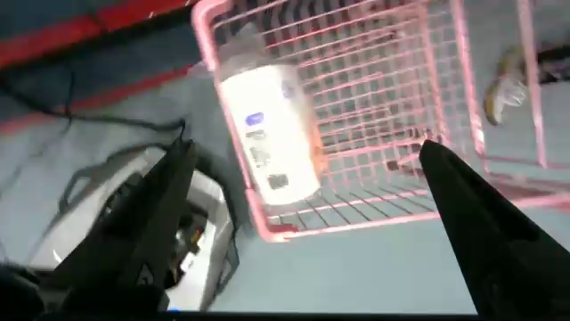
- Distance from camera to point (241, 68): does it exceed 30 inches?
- no
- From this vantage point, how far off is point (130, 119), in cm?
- That's 94.6 centimetres.
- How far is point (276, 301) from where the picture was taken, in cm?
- About 105.9 centimetres from the camera.
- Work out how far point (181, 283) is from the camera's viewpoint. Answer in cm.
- It's roughly 90.7 centimetres from the lens.
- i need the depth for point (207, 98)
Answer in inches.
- Roughly 36.8 inches.
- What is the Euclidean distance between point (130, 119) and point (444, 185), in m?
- I get 1.017 metres.
